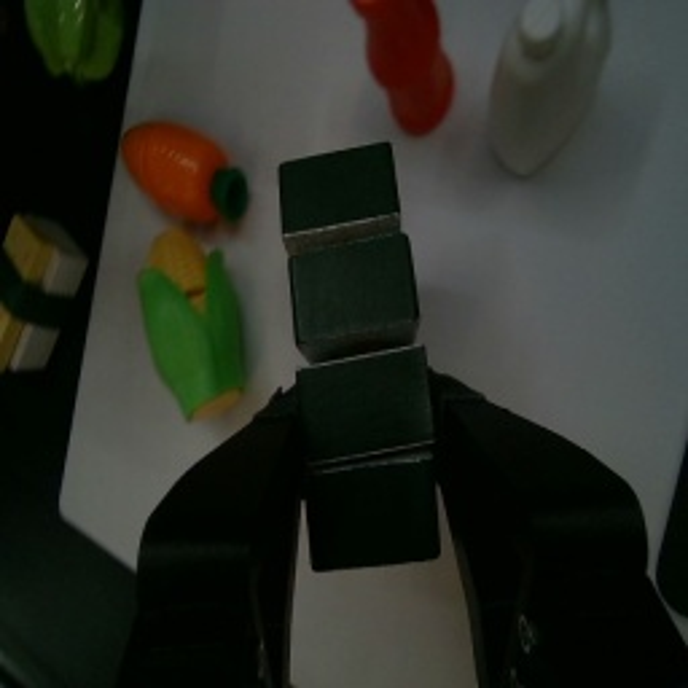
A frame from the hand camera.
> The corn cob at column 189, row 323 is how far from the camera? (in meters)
Roughly 0.188 meters from the viewpoint.
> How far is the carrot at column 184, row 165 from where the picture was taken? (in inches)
Looks like 8.0 inches.
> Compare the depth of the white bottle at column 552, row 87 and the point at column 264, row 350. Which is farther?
The point at column 264, row 350 lies farther out.
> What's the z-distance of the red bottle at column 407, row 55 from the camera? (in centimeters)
Maybe 14.9 centimeters.
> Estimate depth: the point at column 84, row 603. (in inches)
About 10.0 inches.
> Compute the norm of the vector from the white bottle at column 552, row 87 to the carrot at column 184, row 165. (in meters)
0.161 meters or so.
